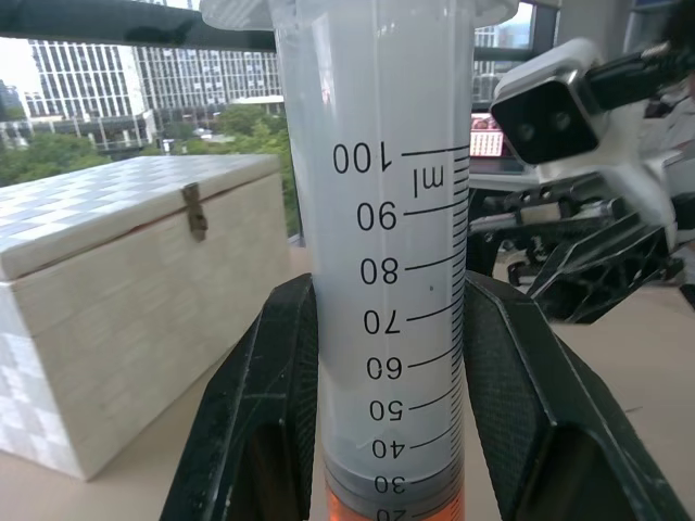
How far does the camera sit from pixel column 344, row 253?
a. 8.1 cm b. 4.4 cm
a. 8.1 cm
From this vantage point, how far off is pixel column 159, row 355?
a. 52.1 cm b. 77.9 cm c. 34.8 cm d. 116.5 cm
c. 34.8 cm
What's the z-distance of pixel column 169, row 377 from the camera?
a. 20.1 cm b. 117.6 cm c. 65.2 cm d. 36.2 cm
d. 36.2 cm
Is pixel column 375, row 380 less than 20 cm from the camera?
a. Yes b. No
a. Yes
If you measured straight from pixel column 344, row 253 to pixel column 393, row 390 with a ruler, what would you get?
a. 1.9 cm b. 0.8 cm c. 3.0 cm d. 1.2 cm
c. 3.0 cm
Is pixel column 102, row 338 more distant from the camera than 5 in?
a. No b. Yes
b. Yes
